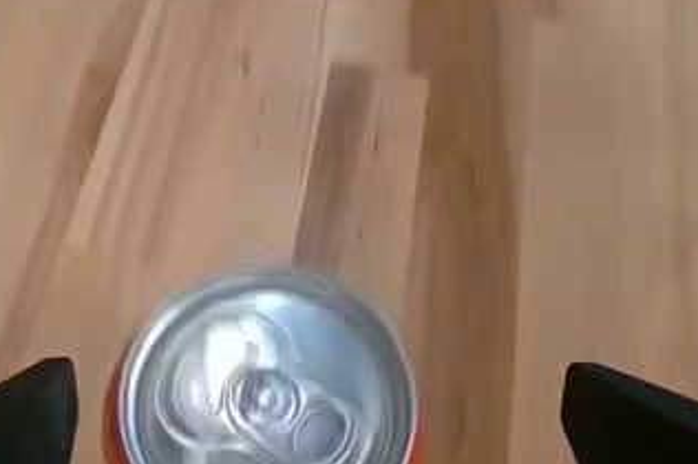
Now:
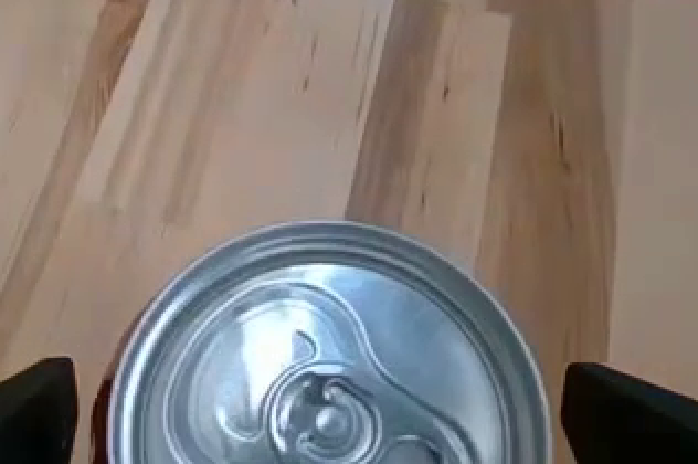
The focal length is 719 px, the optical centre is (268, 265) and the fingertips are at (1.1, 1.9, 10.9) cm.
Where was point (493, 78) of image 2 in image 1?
[415, 131]
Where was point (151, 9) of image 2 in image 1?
[123, 83]
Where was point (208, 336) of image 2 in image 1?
[185, 345]
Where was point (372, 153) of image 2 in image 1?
[315, 198]
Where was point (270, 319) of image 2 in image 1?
[228, 333]
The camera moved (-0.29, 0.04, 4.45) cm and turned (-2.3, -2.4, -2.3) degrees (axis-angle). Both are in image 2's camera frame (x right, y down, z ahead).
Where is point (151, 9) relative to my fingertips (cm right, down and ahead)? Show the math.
Match in image 1: (123, 83)
Lens distortion: small
Corrected for the turn = (123, 83) rotated by (2.3, 2.4, 2.3) degrees = (161, 48)
Parallax in y = 48 - 9 = 39 px
Pixels from centre = 48 - 265 = -217 px
Depth = (focal length × move down - pixels from centre × move ahead) / parallax = (719 × 0.04 - (-217) × 4.45) / 39 = (28.76 - (-965.65)) / 39 = 994.41 / 39 = 25.5 cm
Right of the camera = (x - centre x) × depth / focal length = (151 - 268) × 25.5 / 719 = -4.1 cm
Down from the camera = (y - centre y) × depth / focal length = (9 - 265) × 25.5 / 719 = -9.1 cm
From the fingertips = (right, down, depth) - fingertips = (-4.1, -9.1, 25.5) - (1.1, 1.9, 10.9) = (-5.2, -11.0, 14.6) cm
Between the fingers? no
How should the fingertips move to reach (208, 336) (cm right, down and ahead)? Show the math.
Match in image 1: (185, 345)
Lens distortion: small
Corrected for the turn = (185, 345) rotated by (2.3, 2.4, 2.3) degrees = (213, 313)
Parallax in y = 313 - 336 = -23 px
Pixels from centre = 313 - 265 = 48 px
Depth = (focal length × move down - pixels from centre × move ahead) / parallax = (719 × 0.04 - 48 × 4.45) / (-23) = (28.76 - 213.6) / (-23) = -184.84 / (-23) = 8.0 cm
Right of the camera = (x - centre x) × depth / focal length = (208 - 268) × 8.0 / 719 = -0.7 cm
Down from the camera = (y - centre y) × depth / focal length = (336 - 265) × 8.0 / 719 = 0.8 cm
From the fingertips = (right, down, depth) - fingertips = (-0.7, 0.8, 8.0) - (1.1, 1.9, 10.9) = (-1.8, -1.1, -2.9) cm
Between the fingers? no
